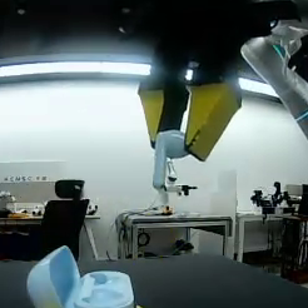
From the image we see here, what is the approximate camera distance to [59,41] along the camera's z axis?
9.505 feet

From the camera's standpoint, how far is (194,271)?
1.830 ft

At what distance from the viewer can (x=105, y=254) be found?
2818 millimetres

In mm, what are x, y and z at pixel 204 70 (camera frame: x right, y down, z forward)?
(28, -45, 134)

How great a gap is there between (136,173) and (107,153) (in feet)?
1.406

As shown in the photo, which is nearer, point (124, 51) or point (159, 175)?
point (159, 175)

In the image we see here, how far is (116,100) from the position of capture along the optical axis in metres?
3.316

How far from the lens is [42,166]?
289.7 centimetres

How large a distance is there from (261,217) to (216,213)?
557 millimetres

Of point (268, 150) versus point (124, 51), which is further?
point (268, 150)

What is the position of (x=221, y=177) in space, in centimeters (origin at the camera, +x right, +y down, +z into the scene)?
(82.6, 25.9, 318.0)

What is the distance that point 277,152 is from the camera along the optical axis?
3.734 metres

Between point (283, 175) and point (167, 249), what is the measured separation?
6.938ft

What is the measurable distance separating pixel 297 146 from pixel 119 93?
2.873m

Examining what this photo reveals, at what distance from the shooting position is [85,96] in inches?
127.41

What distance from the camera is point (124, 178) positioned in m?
3.088

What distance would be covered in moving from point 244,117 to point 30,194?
10.088ft

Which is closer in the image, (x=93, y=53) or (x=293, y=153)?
(x=93, y=53)

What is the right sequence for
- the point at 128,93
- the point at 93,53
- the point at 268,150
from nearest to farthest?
the point at 93,53, the point at 128,93, the point at 268,150

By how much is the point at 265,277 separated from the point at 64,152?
2.837 m

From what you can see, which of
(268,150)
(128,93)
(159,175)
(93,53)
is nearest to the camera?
(159,175)

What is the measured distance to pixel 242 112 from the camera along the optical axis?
12.242ft

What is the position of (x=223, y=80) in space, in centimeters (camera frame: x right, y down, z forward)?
(3.5, -3.8, 12.7)
